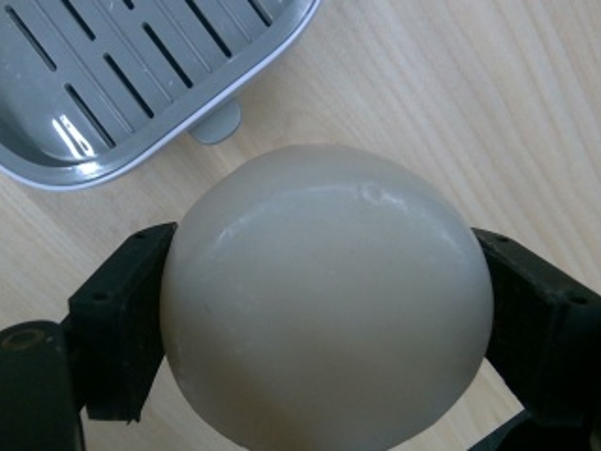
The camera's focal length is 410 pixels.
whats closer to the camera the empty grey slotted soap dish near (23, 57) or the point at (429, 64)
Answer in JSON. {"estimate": "empty grey slotted soap dish near (23, 57)"}
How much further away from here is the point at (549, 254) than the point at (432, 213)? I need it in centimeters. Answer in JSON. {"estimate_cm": 15.7}
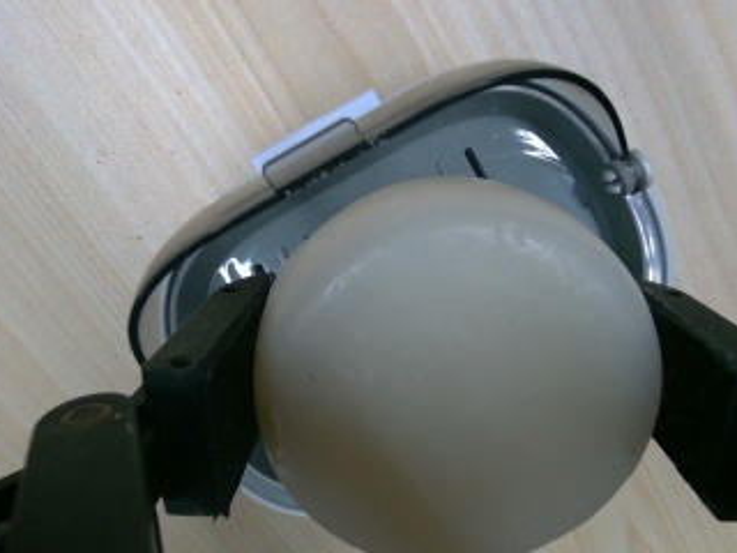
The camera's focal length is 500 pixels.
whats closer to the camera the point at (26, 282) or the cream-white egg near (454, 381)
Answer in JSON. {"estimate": "cream-white egg near (454, 381)"}
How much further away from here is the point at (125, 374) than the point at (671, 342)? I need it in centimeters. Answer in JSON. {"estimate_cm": 10.1}
